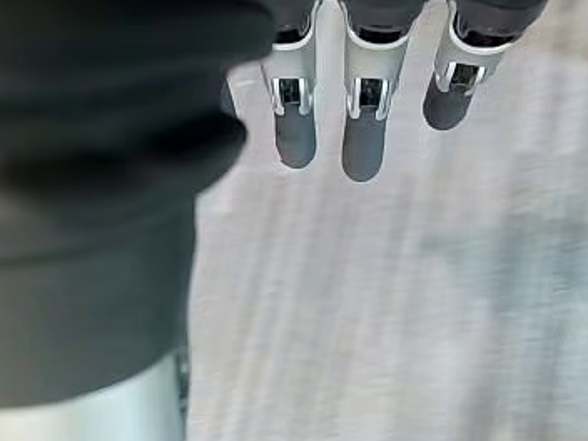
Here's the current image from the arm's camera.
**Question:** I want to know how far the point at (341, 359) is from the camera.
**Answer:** In this image, the depth of the point at (341, 359) is roughly 57.2 cm.

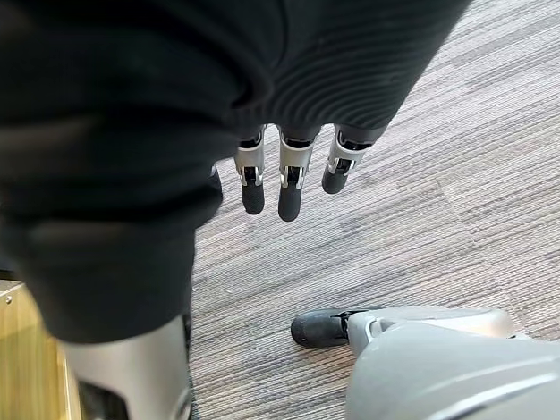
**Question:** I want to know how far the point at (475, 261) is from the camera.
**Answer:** In this image, the depth of the point at (475, 261) is roughly 46.2 cm.

